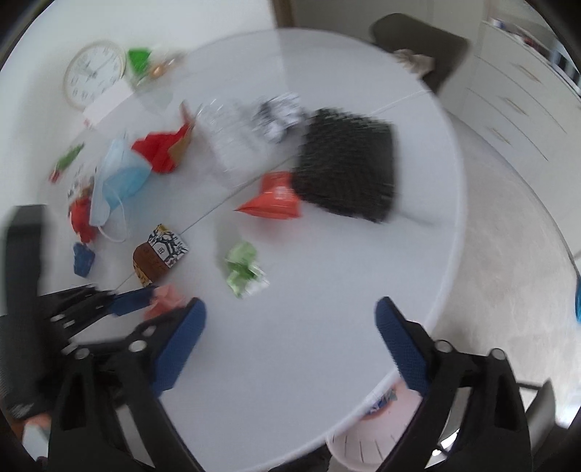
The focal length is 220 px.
Compare the point at (232,390) with the point at (199,170): which one is closer to the camera?

The point at (232,390).

how far the point at (194,275) from the point at (283,113)

19 cm.

Camera distance of the point at (316,48)?

39 cm.

How far into the scene is the point at (470,281), counting from the camera?

79 cm.

Is the point at (194,275) further back in the scene than the point at (287,418)? (Y/N)

Y.

